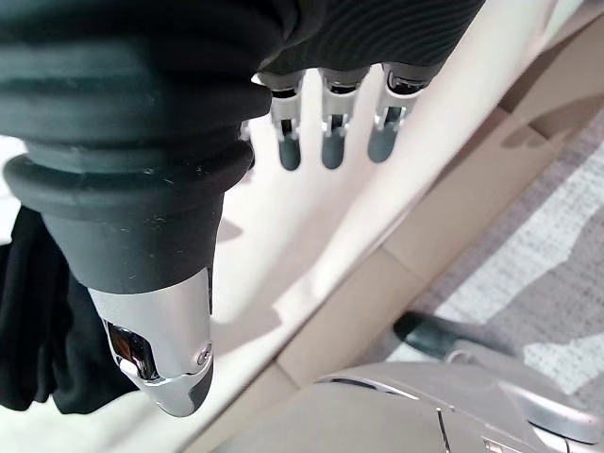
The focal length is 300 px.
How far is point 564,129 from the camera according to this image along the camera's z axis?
1.067ft

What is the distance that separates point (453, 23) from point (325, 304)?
0.333 metres

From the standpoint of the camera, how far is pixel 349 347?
0.370m

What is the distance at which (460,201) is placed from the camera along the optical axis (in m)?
0.342

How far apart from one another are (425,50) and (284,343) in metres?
0.370

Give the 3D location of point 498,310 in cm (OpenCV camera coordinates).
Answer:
(32.4, 10.8, 45.9)

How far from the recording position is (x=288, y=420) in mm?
142

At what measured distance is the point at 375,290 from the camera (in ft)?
1.179

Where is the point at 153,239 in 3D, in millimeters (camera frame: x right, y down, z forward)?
(-27, 0, 60)

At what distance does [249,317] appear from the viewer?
1.176 feet

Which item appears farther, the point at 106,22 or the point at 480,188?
the point at 480,188

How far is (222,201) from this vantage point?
7.0 centimetres

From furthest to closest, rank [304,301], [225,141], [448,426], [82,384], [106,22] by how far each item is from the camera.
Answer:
[304,301] > [82,384] > [448,426] > [225,141] > [106,22]

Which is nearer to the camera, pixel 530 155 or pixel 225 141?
pixel 225 141

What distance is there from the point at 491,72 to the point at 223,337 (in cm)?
40.2

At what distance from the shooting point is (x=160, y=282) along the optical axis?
0.068 meters

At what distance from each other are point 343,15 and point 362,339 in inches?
13.71
